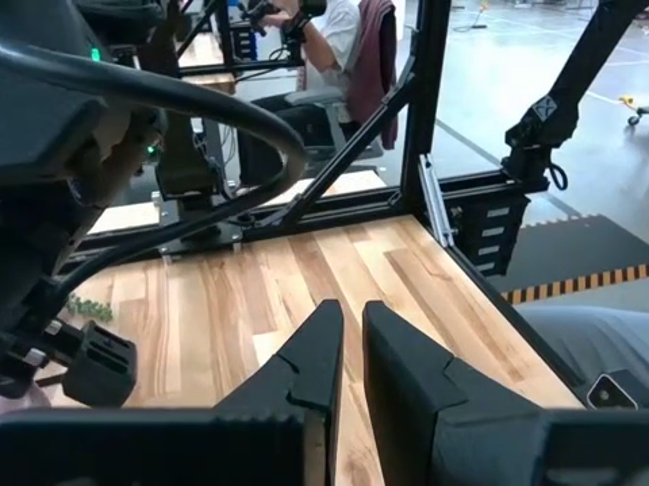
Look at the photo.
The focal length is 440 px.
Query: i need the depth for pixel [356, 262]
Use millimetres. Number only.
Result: 673
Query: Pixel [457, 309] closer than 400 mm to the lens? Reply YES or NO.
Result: NO.
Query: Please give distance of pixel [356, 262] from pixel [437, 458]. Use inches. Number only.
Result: 24.3
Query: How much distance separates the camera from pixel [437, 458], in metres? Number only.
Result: 0.056
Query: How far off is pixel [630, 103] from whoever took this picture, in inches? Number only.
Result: 152.9
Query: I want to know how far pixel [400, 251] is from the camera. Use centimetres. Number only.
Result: 69.3
